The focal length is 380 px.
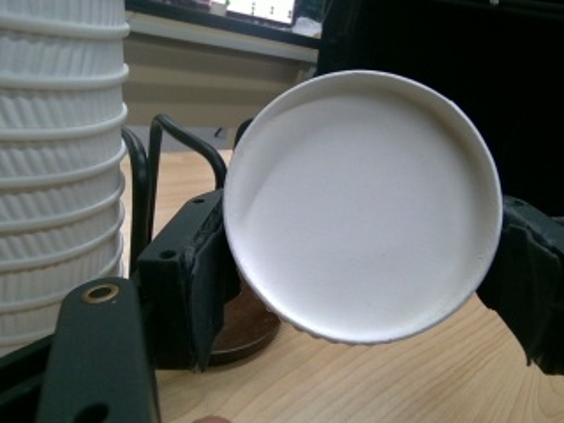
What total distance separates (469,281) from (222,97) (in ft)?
5.817

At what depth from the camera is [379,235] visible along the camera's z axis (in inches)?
3.42

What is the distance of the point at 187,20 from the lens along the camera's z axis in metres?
1.276

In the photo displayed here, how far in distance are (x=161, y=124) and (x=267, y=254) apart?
0.135 metres

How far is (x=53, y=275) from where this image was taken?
0.493 feet

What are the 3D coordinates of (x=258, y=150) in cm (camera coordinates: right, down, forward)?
(-0.5, -1.4, 8.9)

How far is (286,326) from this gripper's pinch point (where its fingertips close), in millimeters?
179

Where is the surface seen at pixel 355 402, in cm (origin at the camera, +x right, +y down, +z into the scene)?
(4.4, 11.5, 22.6)

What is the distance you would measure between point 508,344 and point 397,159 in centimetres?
29.1

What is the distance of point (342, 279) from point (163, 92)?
64.74 inches

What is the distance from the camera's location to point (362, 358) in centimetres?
25.9

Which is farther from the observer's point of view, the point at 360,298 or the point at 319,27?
the point at 319,27

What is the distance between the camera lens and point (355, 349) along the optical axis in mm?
264

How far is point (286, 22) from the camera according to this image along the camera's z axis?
1859 mm

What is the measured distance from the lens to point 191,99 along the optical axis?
5.456 ft

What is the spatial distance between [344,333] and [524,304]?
0.039m

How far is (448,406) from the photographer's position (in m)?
0.235

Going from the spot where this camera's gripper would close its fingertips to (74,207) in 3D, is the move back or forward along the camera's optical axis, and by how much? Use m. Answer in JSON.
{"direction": "forward", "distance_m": 0.032}

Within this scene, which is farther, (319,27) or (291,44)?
(319,27)

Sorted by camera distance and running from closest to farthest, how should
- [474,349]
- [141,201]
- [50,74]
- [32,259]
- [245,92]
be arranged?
1. [50,74]
2. [32,259]
3. [141,201]
4. [474,349]
5. [245,92]

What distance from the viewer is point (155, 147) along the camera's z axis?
0.729 ft

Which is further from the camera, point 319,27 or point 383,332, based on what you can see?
point 319,27

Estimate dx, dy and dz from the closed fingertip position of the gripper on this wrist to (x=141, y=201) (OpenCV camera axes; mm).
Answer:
(-77, -12, 51)

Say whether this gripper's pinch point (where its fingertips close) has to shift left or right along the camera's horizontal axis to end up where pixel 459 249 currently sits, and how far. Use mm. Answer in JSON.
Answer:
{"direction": "right", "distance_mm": 21}

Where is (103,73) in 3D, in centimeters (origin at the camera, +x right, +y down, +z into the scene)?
(-6.1, -4.8, 13.6)

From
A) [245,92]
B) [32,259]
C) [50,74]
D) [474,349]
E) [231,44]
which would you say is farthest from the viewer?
[245,92]

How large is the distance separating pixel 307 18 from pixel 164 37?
749 millimetres
